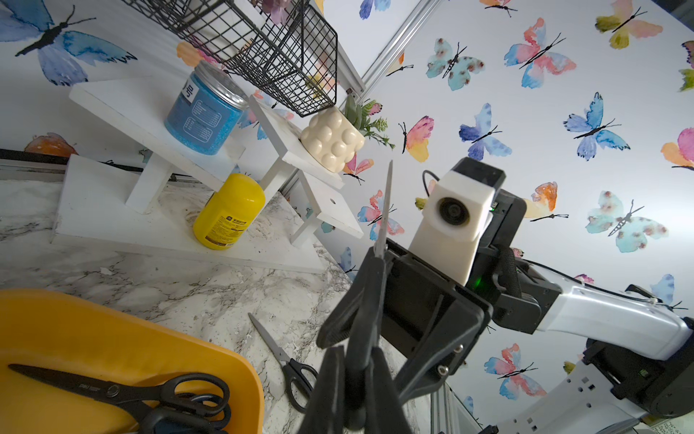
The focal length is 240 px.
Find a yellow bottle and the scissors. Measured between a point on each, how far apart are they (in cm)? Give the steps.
Yellow bottle: at (235, 205), depth ≈ 38.0 cm
Scissors: at (292, 368), depth ≈ 38.7 cm
Difference across the image ≈ 25.8 cm
Depth difference = 38.7 − 38.0 = 0.7 cm
Straight-line distance = √(difference across the image² + depth difference²) = √(25.8² + 0.7²) = 25.8 cm
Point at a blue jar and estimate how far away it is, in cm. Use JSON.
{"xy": [210, 104], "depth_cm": 28.4}
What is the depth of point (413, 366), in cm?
13.7
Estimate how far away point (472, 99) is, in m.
0.678
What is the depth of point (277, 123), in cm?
39.6
